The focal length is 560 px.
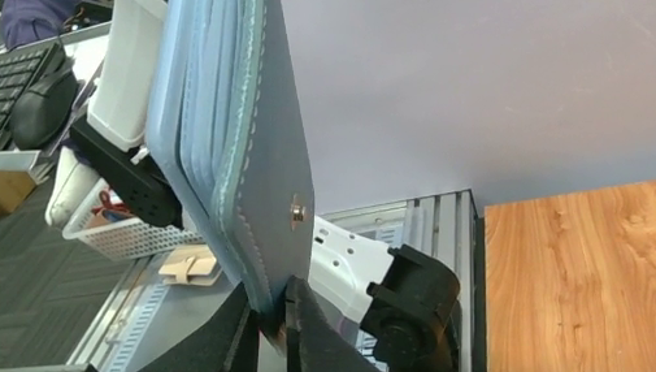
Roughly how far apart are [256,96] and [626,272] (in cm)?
59.6

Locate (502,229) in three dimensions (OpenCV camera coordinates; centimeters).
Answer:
(21.8, 5.6, 71.4)

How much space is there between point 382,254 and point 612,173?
40.1 centimetres

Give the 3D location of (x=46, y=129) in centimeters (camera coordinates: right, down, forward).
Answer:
(-27.0, -5.4, 52.3)

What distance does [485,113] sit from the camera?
0.726 meters

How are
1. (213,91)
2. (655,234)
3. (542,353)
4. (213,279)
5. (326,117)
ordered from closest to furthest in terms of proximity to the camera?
(213,91), (542,353), (655,234), (326,117), (213,279)

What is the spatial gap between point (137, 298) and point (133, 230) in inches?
4.61

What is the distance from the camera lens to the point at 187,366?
0.273ft

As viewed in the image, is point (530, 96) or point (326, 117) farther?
point (326, 117)

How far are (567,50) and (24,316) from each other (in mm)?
2716

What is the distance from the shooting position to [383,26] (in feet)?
2.248

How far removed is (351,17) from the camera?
685 mm

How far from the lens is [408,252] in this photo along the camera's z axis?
502 millimetres

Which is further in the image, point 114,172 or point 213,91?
point 114,172

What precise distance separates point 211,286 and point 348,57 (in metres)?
0.389

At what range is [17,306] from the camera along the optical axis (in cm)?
269.0

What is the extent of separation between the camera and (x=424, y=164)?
789 millimetres

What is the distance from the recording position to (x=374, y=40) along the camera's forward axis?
0.698 metres

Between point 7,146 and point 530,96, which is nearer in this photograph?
point 7,146

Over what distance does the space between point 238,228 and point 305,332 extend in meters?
0.023

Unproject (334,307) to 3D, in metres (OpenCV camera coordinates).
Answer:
(0.005, 0.111, 0.507)

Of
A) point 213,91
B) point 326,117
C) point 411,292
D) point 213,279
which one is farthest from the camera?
point 213,279

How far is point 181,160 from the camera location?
100 mm
